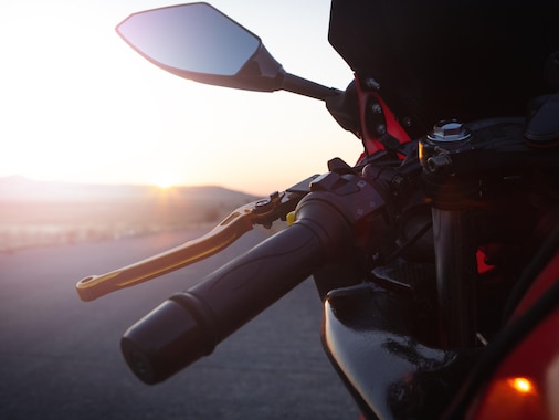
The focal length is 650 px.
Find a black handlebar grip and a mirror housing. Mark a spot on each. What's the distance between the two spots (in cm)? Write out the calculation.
Black handlebar grip: at (234, 293), depth ≈ 33.9 cm
Mirror housing: at (211, 51), depth ≈ 60.1 cm
Gap in the image plane ≈ 18.9 cm
Depth gap = 60.1 - 33.9 = 26.2 cm
Straight-line distance = √(gap in the image plane² + depth gap²) = √(18.9² + 26.2²) = 32.3 cm
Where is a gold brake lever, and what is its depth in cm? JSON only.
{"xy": [192, 248], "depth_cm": 41.4}
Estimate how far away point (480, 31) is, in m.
0.516
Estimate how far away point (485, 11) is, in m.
0.509
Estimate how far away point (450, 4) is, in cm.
50.5
